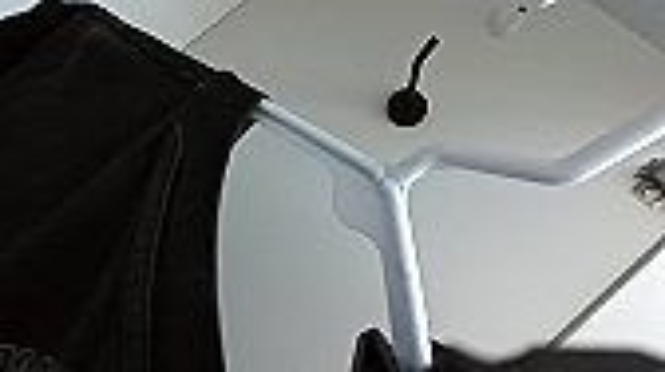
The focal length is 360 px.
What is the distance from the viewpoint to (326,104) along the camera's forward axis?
1.381ft

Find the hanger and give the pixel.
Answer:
(397,247)

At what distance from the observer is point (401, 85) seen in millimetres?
422

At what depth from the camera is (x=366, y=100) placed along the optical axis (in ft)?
1.381
